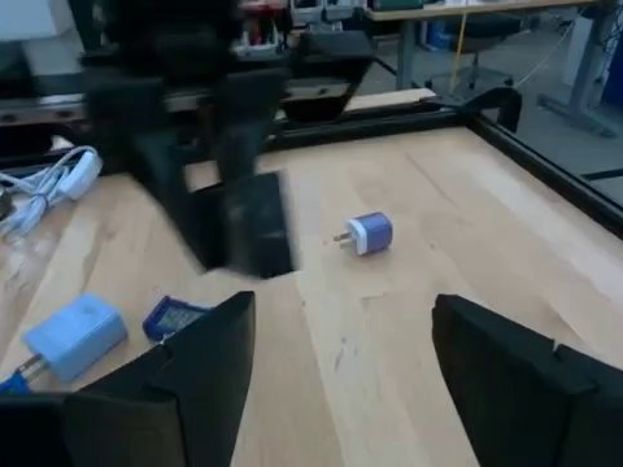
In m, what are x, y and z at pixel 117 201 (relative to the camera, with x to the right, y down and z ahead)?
(-0.235, -0.038, 0.499)

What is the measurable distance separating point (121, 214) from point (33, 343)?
0.215 metres

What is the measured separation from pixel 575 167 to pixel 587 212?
2176mm

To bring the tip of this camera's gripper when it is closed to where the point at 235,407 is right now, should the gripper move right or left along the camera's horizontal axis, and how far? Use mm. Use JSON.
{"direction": "left", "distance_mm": 24}

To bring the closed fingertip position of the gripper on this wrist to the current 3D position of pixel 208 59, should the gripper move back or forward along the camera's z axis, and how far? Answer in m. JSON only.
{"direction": "forward", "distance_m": 0.070}

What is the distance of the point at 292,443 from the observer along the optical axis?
249 mm

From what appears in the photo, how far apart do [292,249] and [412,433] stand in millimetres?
175

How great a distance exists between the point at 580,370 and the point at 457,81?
3.623 m

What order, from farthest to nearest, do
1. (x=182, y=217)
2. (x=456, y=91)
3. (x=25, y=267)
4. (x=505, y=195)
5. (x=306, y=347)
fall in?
1. (x=456, y=91)
2. (x=505, y=195)
3. (x=25, y=267)
4. (x=306, y=347)
5. (x=182, y=217)

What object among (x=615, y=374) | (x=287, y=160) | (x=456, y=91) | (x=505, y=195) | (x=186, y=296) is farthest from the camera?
(x=456, y=91)

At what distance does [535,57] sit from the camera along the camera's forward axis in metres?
3.654

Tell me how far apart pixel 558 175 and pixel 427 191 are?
0.462 feet

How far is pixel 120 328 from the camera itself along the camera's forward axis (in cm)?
31.3

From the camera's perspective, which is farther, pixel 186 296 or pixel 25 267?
pixel 25 267

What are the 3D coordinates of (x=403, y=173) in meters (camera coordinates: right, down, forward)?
(0.111, -0.074, 0.515)

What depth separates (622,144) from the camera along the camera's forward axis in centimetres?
244.1

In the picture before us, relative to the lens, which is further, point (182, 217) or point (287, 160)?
point (287, 160)

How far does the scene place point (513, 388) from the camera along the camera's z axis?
71mm

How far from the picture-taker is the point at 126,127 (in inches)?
6.18

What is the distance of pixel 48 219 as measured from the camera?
475 millimetres

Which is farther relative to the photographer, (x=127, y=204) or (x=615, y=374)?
(x=127, y=204)

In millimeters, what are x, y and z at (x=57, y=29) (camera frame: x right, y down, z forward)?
(-2702, -2175, 4357)

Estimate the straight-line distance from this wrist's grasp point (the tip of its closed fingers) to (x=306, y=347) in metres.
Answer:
0.209

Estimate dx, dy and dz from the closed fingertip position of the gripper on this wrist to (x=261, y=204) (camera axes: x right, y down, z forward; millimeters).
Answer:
(-24, -28, 25)

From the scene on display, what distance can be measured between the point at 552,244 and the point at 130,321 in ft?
1.240

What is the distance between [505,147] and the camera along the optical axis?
1.778 ft

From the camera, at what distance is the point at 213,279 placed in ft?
1.228
